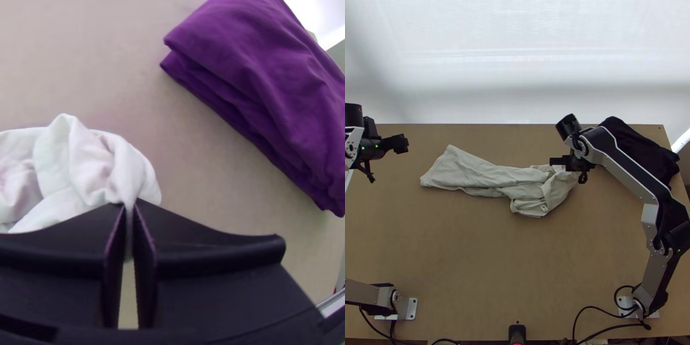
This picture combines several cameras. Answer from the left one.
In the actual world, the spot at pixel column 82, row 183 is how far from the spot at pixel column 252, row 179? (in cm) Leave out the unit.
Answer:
20.4
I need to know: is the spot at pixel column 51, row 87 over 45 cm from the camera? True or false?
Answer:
False
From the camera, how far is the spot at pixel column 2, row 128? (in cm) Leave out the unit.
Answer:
17.2
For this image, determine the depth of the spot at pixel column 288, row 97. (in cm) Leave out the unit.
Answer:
18.7
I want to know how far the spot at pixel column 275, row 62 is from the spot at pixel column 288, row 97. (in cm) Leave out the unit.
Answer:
3.5
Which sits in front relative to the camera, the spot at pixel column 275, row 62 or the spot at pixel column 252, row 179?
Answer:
spot at pixel column 275, row 62
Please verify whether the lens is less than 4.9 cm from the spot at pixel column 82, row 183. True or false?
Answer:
False
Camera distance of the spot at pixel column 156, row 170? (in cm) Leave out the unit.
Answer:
21.9
